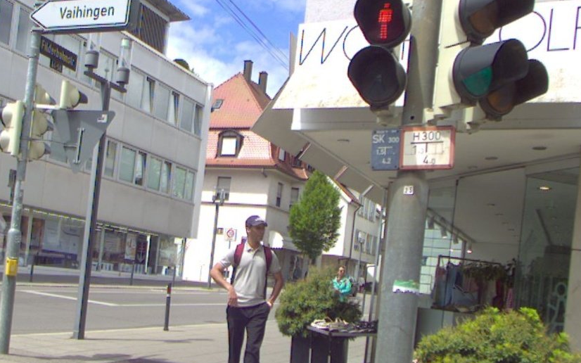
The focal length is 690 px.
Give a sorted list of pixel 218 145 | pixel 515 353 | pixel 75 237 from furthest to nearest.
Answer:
pixel 218 145, pixel 75 237, pixel 515 353

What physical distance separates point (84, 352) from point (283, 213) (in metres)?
39.6

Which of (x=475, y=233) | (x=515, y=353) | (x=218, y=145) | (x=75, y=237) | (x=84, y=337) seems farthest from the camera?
(x=218, y=145)

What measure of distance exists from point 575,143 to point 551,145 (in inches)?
7.8

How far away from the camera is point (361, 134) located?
6267 millimetres

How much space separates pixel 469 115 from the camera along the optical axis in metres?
3.80

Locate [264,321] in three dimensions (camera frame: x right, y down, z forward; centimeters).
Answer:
(-26, 131, 675)

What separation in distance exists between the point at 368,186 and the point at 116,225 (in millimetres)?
22963

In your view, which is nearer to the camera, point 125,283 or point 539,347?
point 539,347

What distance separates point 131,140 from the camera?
102 ft

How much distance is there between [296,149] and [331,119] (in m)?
1.21

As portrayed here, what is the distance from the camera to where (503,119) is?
12.2 ft

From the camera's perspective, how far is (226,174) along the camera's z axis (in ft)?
155

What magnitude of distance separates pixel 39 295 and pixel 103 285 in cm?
819

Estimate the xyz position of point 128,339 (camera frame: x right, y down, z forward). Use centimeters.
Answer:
(-266, 248, 1098)

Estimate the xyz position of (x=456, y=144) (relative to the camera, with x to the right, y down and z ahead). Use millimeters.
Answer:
(762, -155, 3525)

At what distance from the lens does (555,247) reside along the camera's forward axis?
14.6 m

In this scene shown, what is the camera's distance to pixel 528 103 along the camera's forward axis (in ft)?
12.3

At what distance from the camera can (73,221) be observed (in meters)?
29.7

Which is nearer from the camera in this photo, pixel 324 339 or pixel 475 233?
pixel 324 339

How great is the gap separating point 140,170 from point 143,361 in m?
24.2

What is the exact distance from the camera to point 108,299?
19.6 metres

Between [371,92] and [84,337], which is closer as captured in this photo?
[371,92]
